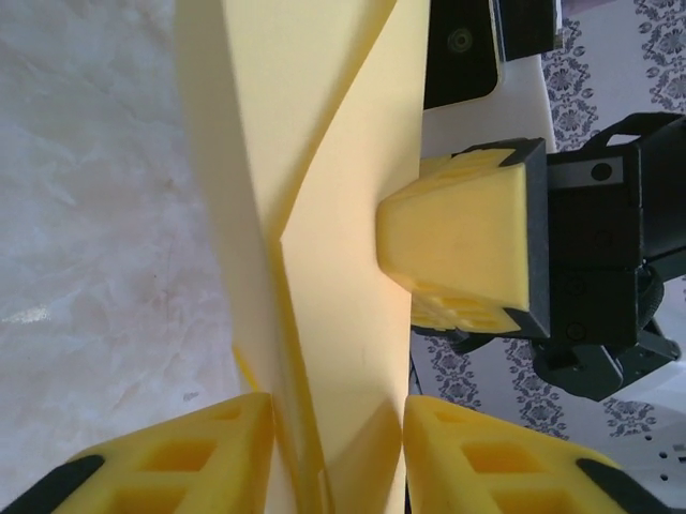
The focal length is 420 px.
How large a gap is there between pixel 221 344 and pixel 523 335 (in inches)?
10.25

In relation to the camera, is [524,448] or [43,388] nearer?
[524,448]

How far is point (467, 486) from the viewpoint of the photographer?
2.25 inches

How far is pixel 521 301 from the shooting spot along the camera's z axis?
8.5cm

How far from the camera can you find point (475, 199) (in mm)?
81

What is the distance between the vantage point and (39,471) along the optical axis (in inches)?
7.64

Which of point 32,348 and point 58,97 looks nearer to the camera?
point 32,348

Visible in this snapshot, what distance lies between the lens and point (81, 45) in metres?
0.267

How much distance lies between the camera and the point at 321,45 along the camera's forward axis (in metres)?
0.071

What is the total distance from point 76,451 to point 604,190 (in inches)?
10.09

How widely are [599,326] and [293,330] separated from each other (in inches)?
3.87

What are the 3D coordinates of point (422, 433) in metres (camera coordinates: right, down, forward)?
(0.016, 0.032, 0.077)

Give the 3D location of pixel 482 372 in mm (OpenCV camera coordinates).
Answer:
(274, 208, 785)

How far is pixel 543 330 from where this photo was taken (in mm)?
105

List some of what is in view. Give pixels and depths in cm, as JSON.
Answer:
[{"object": "folded layers", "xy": [321, 214], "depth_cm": 7.2}]

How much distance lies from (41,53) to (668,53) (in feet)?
2.607

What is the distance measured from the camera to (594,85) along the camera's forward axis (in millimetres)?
659

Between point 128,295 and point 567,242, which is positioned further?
point 128,295
